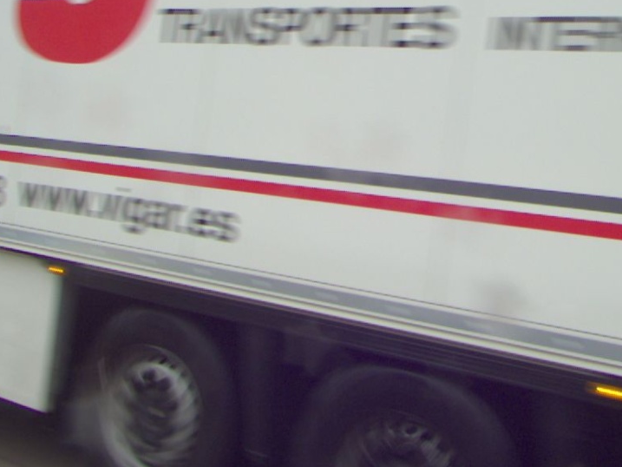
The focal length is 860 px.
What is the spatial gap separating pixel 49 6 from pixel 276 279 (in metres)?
1.89

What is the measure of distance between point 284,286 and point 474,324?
828 mm

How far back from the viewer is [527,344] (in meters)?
2.76

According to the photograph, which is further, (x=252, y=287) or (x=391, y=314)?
(x=252, y=287)

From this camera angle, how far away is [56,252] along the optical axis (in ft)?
13.5

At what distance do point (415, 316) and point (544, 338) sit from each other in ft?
1.60

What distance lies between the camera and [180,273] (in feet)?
12.1

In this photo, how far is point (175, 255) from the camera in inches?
148

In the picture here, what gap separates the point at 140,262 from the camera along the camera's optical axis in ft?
12.6

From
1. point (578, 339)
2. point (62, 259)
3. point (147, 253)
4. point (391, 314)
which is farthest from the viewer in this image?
point (62, 259)

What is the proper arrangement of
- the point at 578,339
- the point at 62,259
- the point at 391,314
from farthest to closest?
the point at 62,259
the point at 391,314
the point at 578,339

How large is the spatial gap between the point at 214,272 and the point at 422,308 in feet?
3.14

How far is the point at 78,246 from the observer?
13.4 feet

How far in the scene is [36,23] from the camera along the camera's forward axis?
4395mm

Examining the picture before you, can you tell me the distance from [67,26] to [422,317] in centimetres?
235

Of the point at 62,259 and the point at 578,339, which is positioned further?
the point at 62,259

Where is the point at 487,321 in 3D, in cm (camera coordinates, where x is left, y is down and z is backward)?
(-60, 29, -286)

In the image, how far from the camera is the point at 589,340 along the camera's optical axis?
2658mm

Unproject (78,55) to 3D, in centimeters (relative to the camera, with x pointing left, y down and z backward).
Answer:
(109, -82, -419)

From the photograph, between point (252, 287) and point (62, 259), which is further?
point (62, 259)

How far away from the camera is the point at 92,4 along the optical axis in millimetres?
4143

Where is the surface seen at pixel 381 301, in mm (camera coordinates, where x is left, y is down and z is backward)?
(-261, 241, -3126)

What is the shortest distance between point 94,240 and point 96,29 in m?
0.96
